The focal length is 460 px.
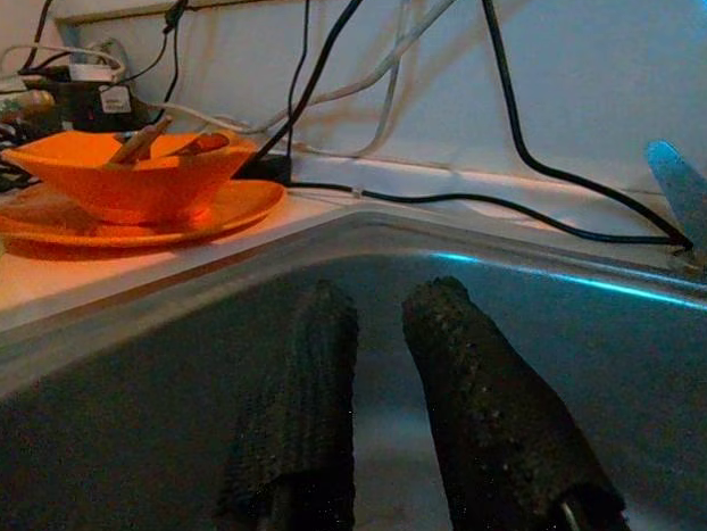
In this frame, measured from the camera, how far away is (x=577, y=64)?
32.2cm

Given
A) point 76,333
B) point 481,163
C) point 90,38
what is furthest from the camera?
point 90,38

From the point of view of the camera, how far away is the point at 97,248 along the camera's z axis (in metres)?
0.306

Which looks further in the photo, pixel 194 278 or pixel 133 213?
pixel 133 213

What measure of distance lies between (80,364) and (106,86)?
0.517 metres

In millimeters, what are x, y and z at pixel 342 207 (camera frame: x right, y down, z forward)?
(-10, -52, 412)

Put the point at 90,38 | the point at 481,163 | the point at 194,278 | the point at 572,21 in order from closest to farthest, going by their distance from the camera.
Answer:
the point at 194,278 < the point at 572,21 < the point at 481,163 < the point at 90,38

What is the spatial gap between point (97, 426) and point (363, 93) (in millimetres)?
350

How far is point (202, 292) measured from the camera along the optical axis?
10.08 inches

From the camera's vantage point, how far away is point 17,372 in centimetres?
18.1

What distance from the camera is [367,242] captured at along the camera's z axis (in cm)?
33.5

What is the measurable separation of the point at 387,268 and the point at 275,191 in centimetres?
14.3

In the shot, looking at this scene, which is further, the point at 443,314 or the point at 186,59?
the point at 186,59

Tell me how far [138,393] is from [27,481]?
50 millimetres

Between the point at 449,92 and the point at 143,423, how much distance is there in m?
0.331

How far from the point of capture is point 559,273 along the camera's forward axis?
28.7cm

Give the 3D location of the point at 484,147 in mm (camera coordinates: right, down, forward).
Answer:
(111, -101, 386)

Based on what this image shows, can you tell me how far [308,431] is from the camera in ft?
0.201

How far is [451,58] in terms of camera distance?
37.2 centimetres

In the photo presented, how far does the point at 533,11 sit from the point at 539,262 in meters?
0.183

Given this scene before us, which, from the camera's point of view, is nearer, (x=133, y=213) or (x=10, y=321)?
(x=10, y=321)

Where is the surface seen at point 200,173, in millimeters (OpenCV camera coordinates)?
(-107, -64, 317)

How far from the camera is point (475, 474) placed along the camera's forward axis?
0.063 metres
